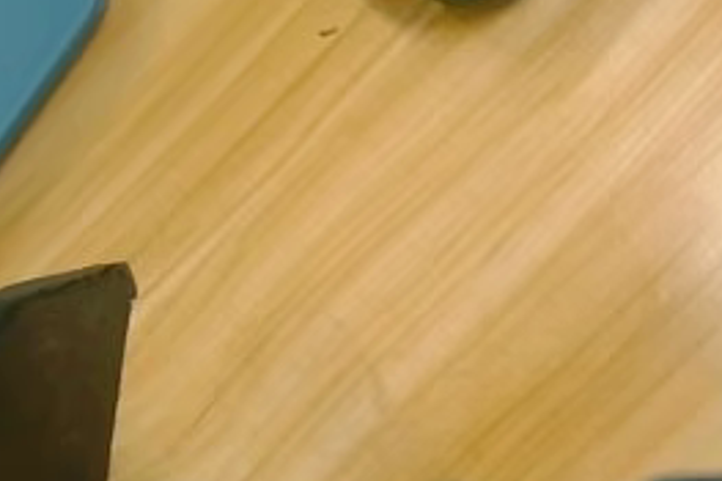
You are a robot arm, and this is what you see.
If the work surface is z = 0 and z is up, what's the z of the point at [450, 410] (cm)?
0.0

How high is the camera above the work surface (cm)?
28.9

